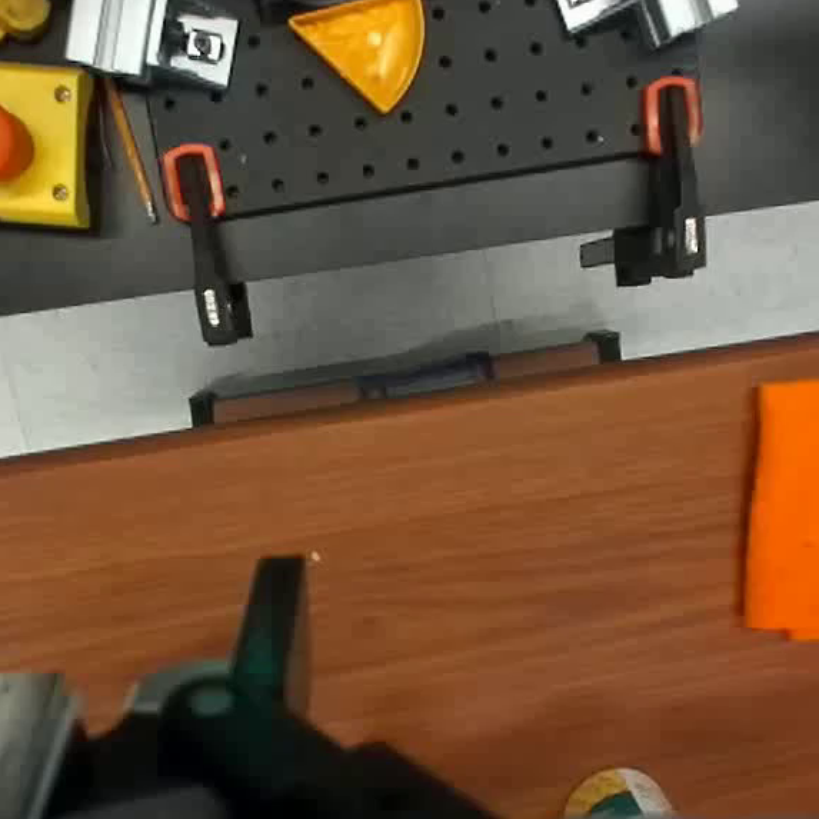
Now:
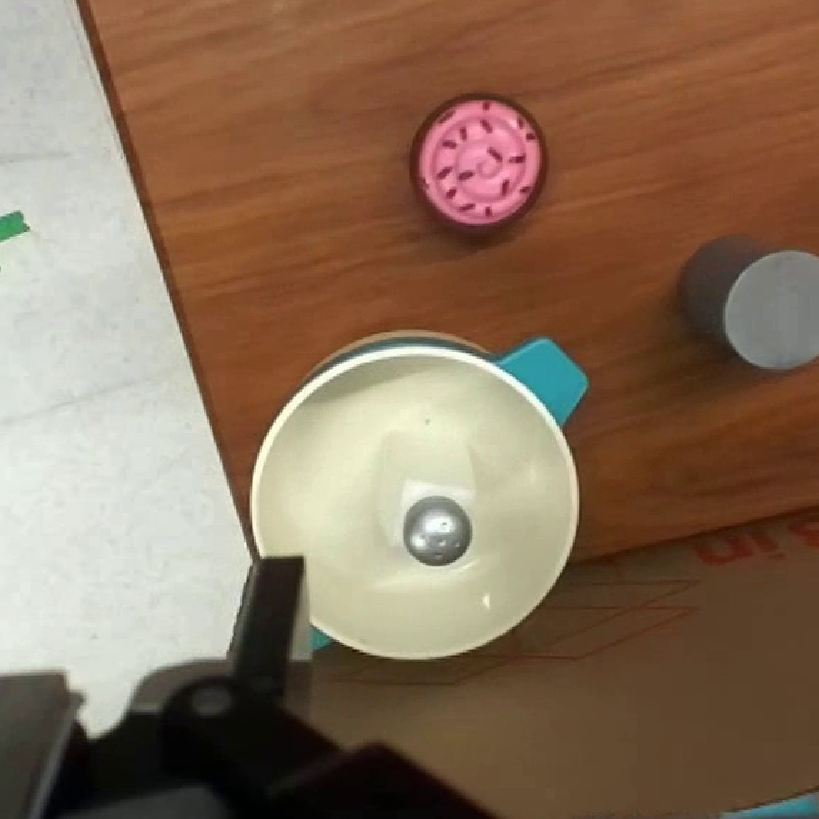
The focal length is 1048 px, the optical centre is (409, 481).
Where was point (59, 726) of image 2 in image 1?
on the gripper
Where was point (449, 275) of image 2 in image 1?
hidden
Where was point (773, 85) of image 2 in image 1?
[447, 686]
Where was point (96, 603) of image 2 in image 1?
out of view
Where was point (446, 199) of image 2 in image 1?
hidden
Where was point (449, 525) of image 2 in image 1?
out of view
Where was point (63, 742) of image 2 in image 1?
on the gripper
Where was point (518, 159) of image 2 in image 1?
hidden
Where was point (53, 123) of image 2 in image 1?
out of view
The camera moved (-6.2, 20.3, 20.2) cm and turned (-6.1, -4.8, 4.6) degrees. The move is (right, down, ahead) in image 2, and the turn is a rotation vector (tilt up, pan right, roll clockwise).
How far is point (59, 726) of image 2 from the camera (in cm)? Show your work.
Match in image 1: it moves with the camera, so can't triangulate
Estimated depth ≈ 10.9 cm
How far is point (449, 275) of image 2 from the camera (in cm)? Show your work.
Match in image 1: hidden, so can't triangulate
Estimated depth ≈ 43.0 cm
